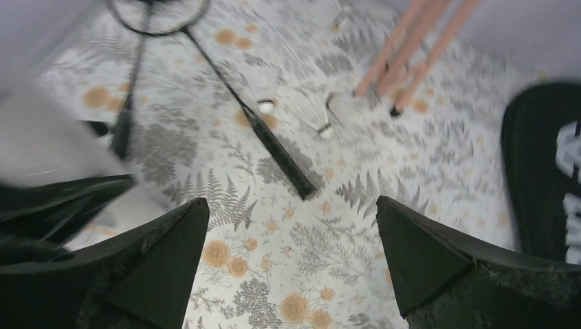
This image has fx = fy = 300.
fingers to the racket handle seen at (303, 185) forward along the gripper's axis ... 8.0 inches.
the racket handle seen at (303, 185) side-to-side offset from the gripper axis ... 0.7 inches to the right.
